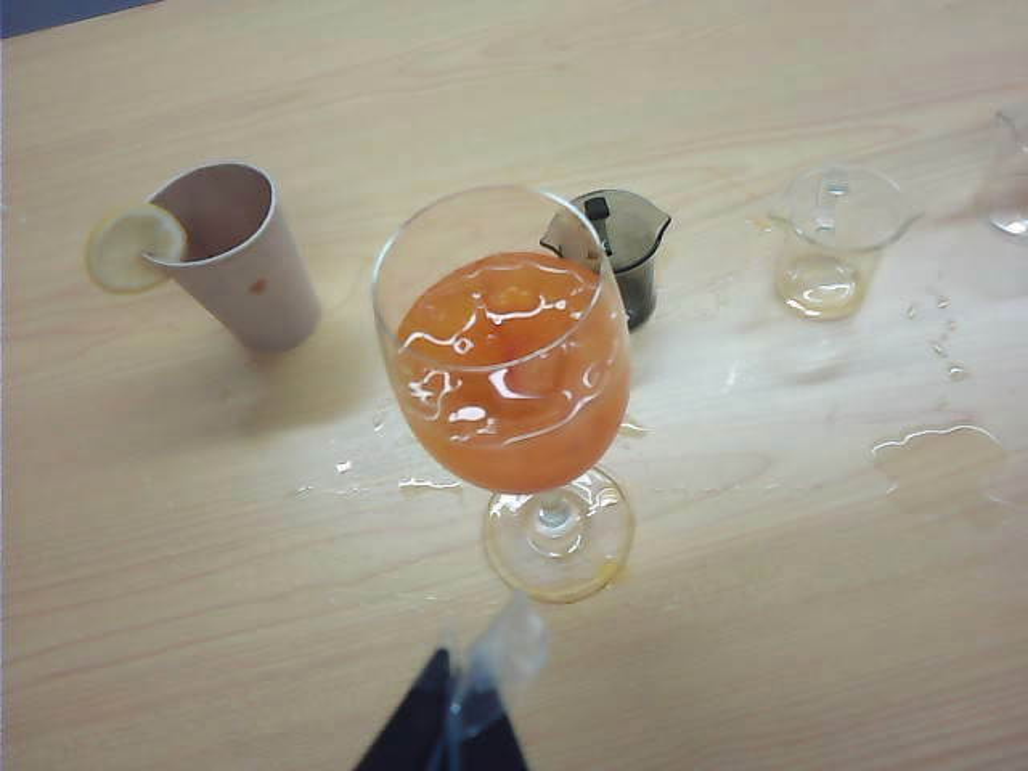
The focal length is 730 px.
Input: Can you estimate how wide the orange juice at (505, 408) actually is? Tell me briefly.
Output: A gripper closing on the orange juice at (505, 408) needs an opening of about 7.3 centimetres.
